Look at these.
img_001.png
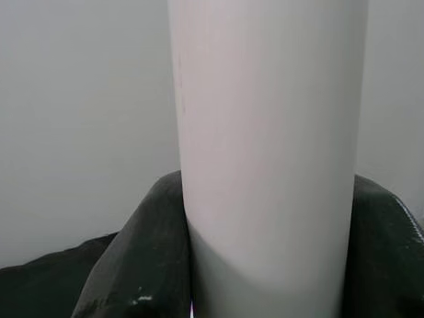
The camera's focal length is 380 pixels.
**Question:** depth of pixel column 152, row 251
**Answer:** 0.062 meters

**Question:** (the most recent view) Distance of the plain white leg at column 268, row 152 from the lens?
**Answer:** 0.060 meters

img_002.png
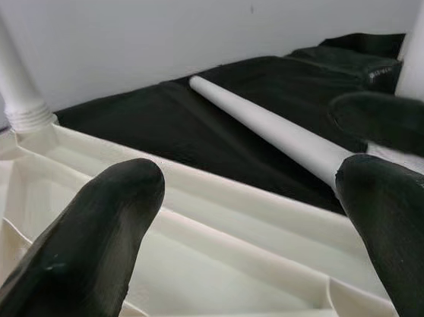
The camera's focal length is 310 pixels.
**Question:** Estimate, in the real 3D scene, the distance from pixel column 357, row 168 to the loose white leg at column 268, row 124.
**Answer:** 0.280 meters

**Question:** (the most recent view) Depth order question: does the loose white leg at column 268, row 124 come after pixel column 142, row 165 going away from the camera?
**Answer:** yep

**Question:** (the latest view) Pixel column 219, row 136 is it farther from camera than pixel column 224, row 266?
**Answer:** yep

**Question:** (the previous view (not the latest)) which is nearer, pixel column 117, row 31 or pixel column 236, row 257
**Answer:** pixel column 236, row 257

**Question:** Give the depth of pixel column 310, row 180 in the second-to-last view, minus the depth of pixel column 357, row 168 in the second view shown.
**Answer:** -0.028 meters

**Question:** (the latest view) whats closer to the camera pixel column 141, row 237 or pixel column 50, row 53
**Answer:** pixel column 141, row 237

